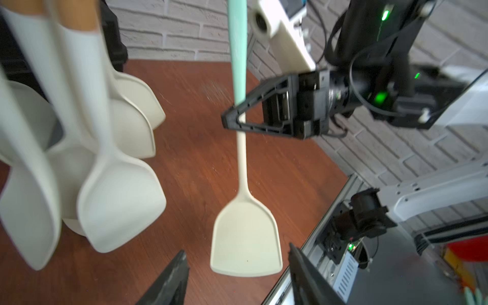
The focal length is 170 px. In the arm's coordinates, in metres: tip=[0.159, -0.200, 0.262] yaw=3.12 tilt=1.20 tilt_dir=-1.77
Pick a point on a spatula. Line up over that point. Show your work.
Spatula: pixel (246, 249)
Spot straight below the gripper: (177, 290)
Offset right in the picture ≈ 0.064 m
Offset up in the picture ≈ 0.035 m
Picture right, in the arm's axes = (cos(yaw), sin(yaw)) = (cos(3.12), sin(3.12)) = (-1.000, 0.022)
Picture up, in the arm's axes = (-sin(yaw), cos(yaw)) = (-0.022, -1.000)
Move = offset right · picture right + offset up · picture up = 0.064 · (-1.000, 0.022) + 0.035 · (-0.022, -1.000) = (-0.065, -0.034) m
New position = tip + move = (0.159, -0.200) + (-0.065, -0.034) = (0.094, -0.234) m
Distance to move = √((-0.065)² + (-0.034)²) = 0.073 m
Lined up to begin with (within 0.02 m)? 0.073 ≥ 0.02, so no
